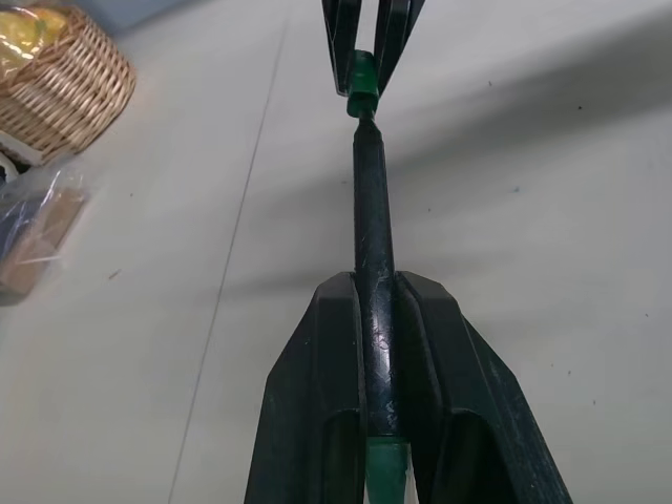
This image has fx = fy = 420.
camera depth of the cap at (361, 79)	12.9 cm.
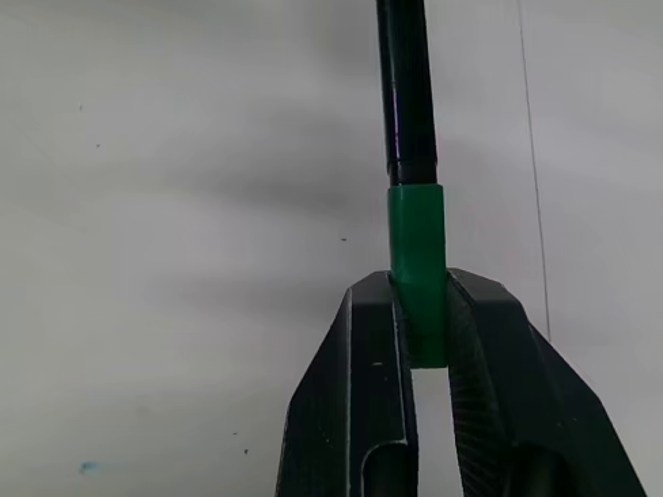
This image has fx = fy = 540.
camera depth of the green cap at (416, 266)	9.3 cm.
